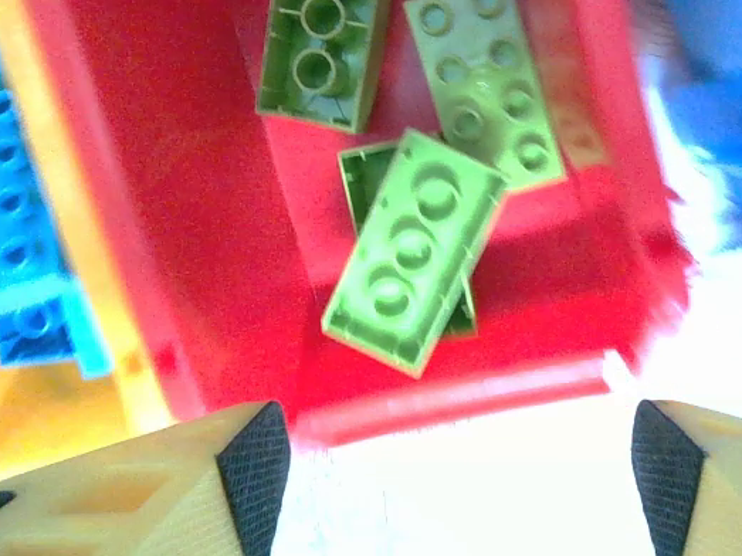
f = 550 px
[request] Sweeping a sheet leftward across the whole view, which ends up covered last: the blue lego near (41, 322) or the square green lego near (467, 24)?
[reply] the blue lego
[request] Suppose the robot picks up the square green lego near (467, 24), then the blue lego near (41, 322). Which way does its hand move between the picks, right or left?
[reply] left
